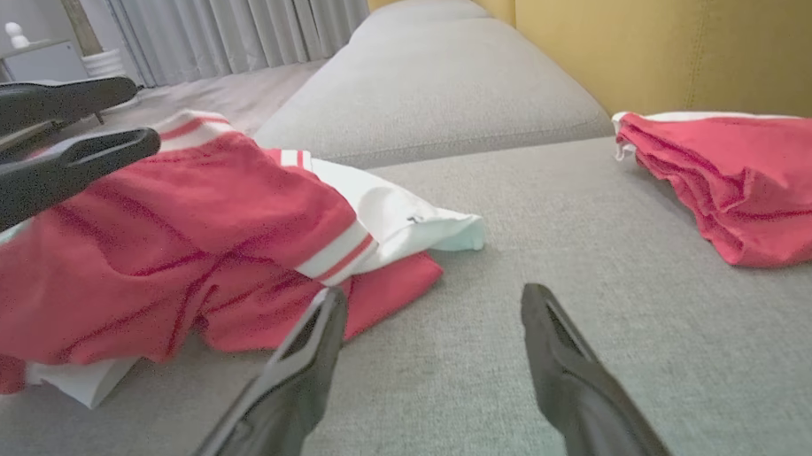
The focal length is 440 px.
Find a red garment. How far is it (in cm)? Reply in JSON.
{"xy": [181, 245], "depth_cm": 17.7}
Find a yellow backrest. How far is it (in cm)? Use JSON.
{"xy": [751, 11], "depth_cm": 45.4}
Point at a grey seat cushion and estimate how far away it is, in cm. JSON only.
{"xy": [440, 88], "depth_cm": 66.0}
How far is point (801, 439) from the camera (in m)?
0.150
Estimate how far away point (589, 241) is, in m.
0.255
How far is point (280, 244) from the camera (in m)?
0.184
